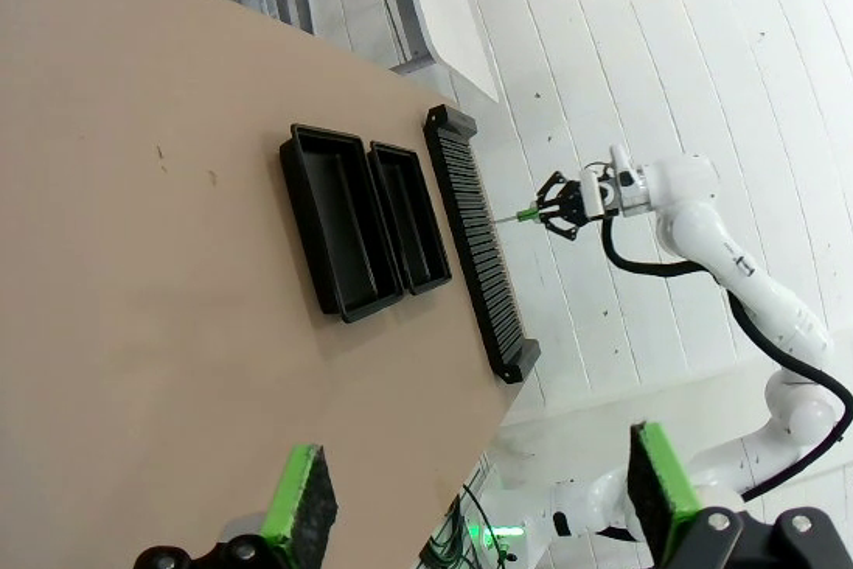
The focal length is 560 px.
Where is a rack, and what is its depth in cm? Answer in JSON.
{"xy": [479, 257], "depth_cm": 94.8}
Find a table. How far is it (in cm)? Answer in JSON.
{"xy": [156, 280], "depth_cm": 32.1}
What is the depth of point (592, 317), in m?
2.05
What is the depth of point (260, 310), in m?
0.42
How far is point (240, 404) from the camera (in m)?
0.37
